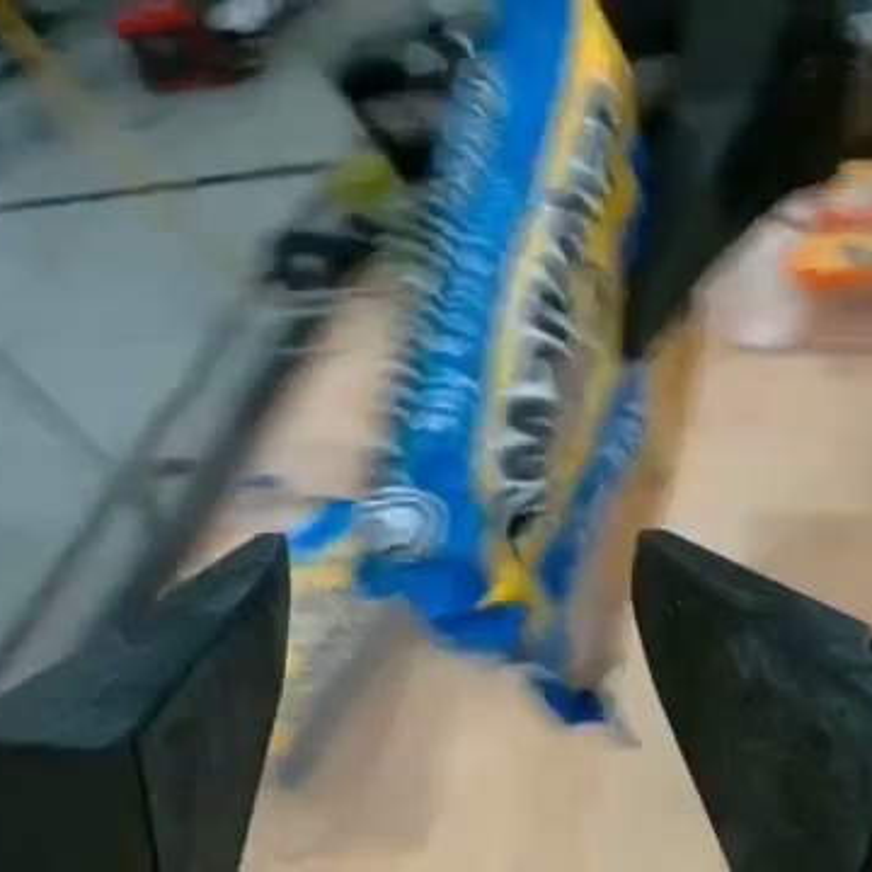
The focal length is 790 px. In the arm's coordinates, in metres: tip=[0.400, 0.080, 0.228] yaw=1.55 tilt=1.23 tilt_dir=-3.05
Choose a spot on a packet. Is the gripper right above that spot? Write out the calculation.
Packet: at (524, 364)
Going straight down, the gripper lands: below the picture
Gap right in the picture: about 0.013 m
Gap up in the picture: about 0.042 m
Picture right, in the arm's axes = (cos(yaw), sin(yaw)) = (cos(1.55), sin(1.55)) = (0.021, 1.000)
Picture up, in the arm's axes = (-sin(yaw), cos(yaw)) = (-1.000, 0.021)
Move = gap right * picture right + gap up * picture up = 0.013 * (0.021, 1.000) + 0.042 * (-1.000, 0.021) = (-0.042, 0.014) m
Target = tip + move = (0.400, 0.080) + (-0.042, 0.014) = (0.358, 0.094) m
Distance to move = sqrt((-0.042)^2 + 0.014^2) = 0.044 m
Lined up (within 0.02 m)? 0.044 >= 0.02, so no
